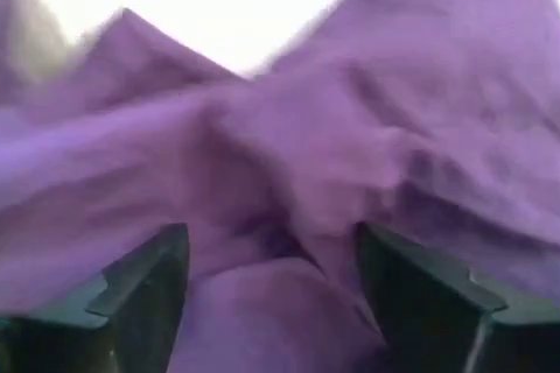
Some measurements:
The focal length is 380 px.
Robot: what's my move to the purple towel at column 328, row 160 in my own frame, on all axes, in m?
right 0.015, up 0.020 and forward 0.010
